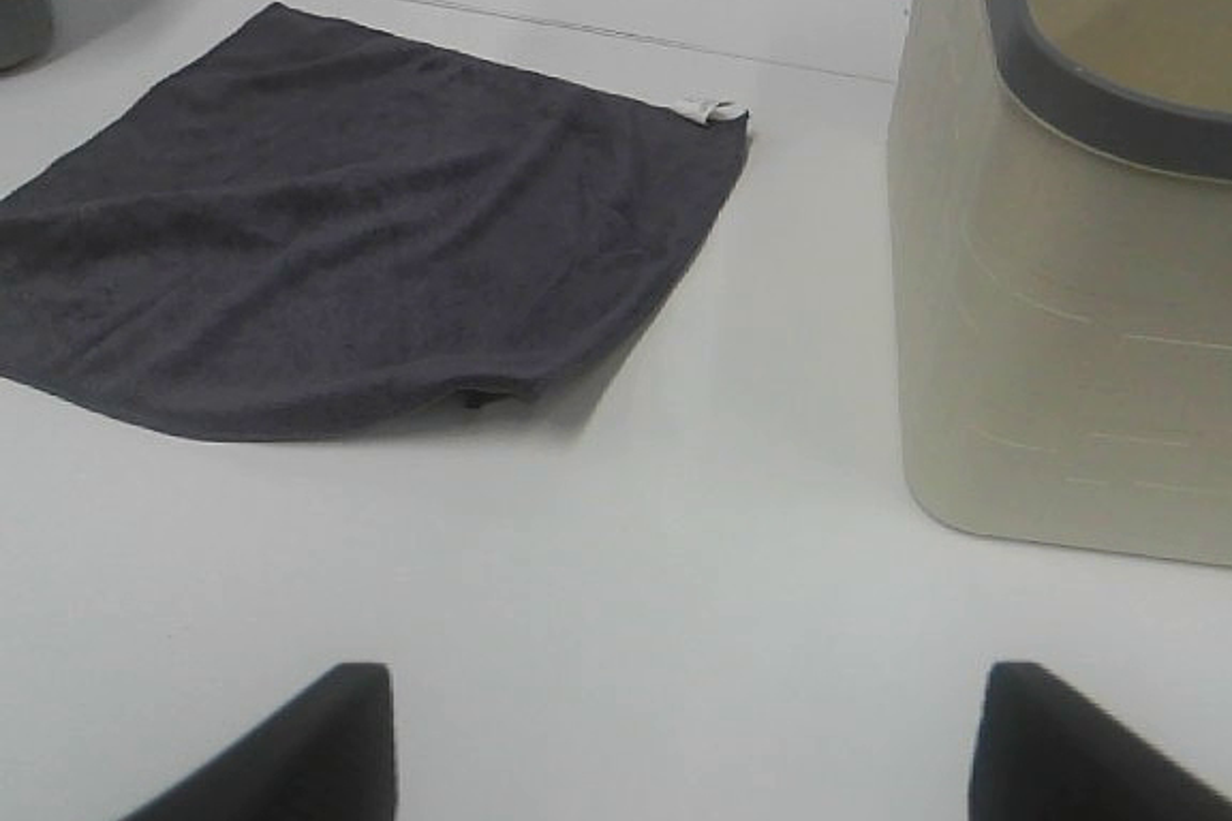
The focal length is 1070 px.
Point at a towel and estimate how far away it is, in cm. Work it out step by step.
Position in the image: (353, 240)
Edges: (32, 177), (655, 314)
Apparent span = √((655 - 32)² + (314 - 177)²) = 638 px
Physical span ≈ 32.8 cm
Depth = focal length × physical span / apparent span = 1070 × 32.8 / 638 = 55.0 cm
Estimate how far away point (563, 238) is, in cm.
56.4
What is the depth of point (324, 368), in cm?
48.5
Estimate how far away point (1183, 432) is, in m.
0.39
